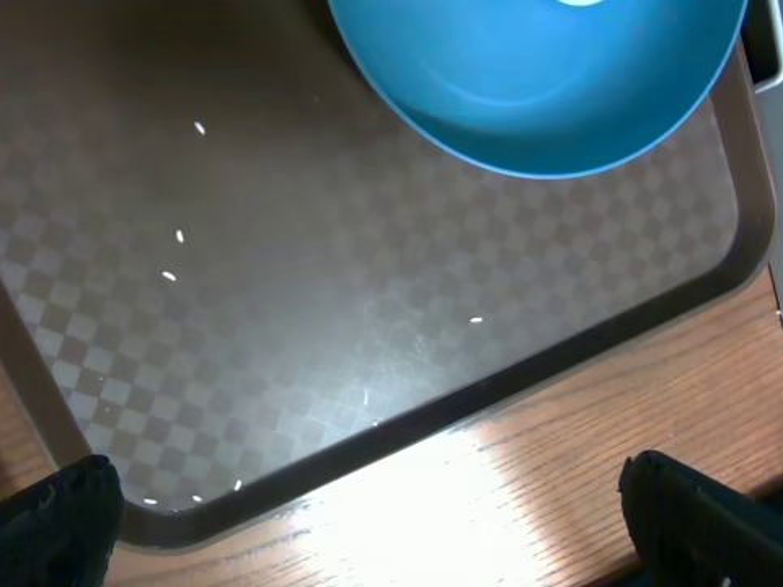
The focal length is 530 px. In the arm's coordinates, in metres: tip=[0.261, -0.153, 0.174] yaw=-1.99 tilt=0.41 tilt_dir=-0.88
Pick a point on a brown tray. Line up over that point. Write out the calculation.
Brown tray: at (268, 291)
Where the gripper would land: (300, 329)
Gap right in the image ≈ -0.016 m
Gap up in the image ≈ 0.019 m
Image right, in the arm's axes = (cos(yaw), sin(yaw)) = (cos(-1.99), sin(-1.99)) = (-0.407, -0.913)
Image up, in the arm's axes = (-sin(yaw), cos(yaw)) = (0.913, -0.407)
Move = gap right * image right + gap up * image up = -0.016 * (-0.407, -0.913) + 0.019 * (0.913, -0.407) = (0.024, 0.007) m
Goal = tip + move = (0.261, -0.153) + (0.024, 0.007) = (0.285, -0.146) m
Distance to move = sqrt(0.024^2 + 0.007^2) = 0.025 m
Lined up before moving (within 0.02 m)? 0.025 >= 0.02, so no
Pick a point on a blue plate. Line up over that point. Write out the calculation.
Blue plate: at (547, 87)
Where the gripper would land: (300, 329)
Gap right in the image ≈ 0.130 m
Gap up in the image ≈ 0.127 m
Image right, in the arm's axes = (cos(yaw), sin(yaw)) = (cos(-1.99), sin(-1.99)) = (-0.407, -0.913)
Image up, in the arm's axes = (-sin(yaw), cos(yaw)) = (0.913, -0.407)
Move = gap right * image right + gap up * image up = 0.130 * (-0.407, -0.913) + 0.127 * (0.913, -0.407) = (0.063, -0.170) m
Goal = tip + move = (0.261, -0.153) + (0.063, -0.170) = (0.324, -0.323) m
Distance to move = sqrt(0.063^2 + (-0.170)^2) = 0.181 m
Lined up before moving (within 0.02 m)? 0.181 >= 0.02, so no
